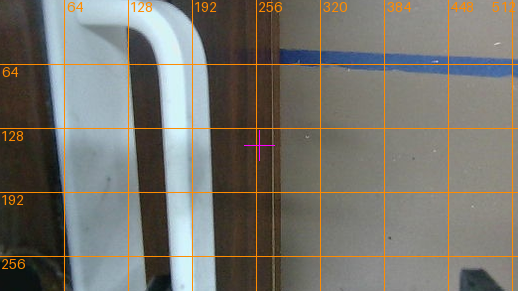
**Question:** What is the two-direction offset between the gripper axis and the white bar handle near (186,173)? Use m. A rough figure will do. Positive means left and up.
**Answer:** (0.04, 0.05)

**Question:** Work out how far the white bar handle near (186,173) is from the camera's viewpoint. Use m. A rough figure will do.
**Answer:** 0.12

